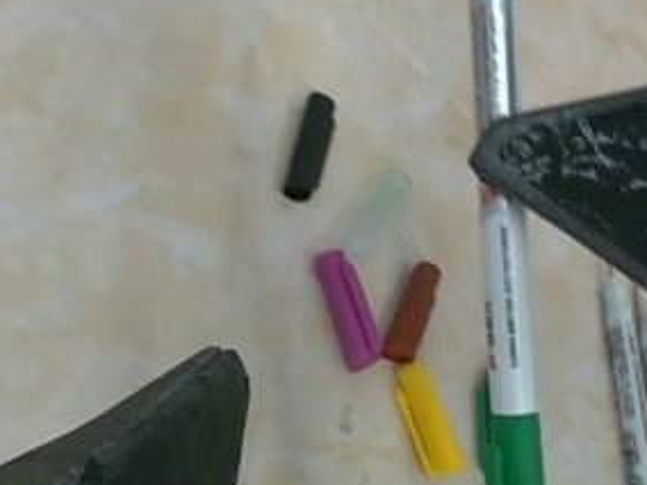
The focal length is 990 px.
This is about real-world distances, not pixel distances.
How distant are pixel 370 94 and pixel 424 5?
64mm

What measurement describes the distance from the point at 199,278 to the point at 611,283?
19.1cm

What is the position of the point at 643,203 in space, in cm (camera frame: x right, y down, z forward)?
(6.3, -0.8, 18.7)

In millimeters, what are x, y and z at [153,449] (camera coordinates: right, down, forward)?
(-18, 23, 113)

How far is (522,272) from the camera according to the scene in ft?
0.684

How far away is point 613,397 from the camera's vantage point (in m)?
0.403

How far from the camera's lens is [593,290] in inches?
16.53

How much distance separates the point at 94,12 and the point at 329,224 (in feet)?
0.343

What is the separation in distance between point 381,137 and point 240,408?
9.71 inches

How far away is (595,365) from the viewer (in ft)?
1.325

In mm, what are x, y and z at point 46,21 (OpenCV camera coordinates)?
(-85, -70, 327)

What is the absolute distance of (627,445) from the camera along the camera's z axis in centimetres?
39.1

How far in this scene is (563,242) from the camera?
1.386ft

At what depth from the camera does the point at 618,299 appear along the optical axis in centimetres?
41.4

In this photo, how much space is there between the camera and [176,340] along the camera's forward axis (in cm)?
31.0

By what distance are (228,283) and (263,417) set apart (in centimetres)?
4.5

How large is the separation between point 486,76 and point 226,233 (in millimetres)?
141

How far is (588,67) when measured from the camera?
1.579 ft
